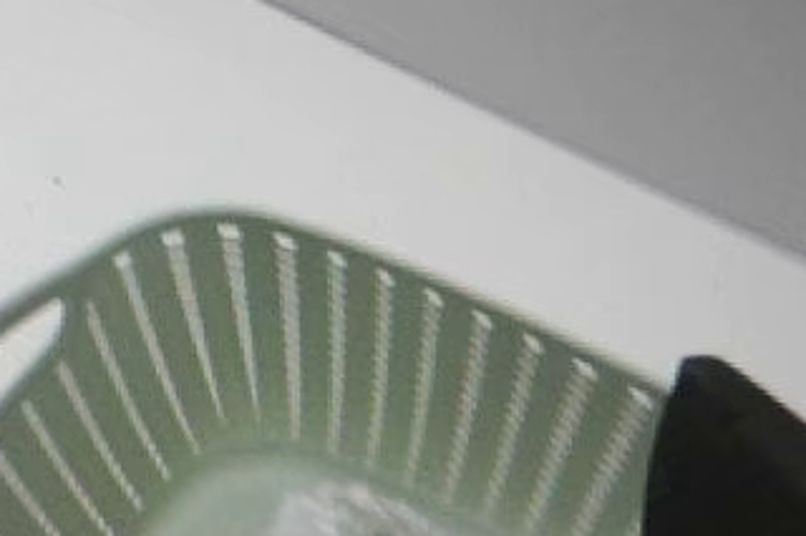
Give the distance from the end effector fingertips to the basket near x=240, y=358. Answer in centimetres. 15.3 centimeters
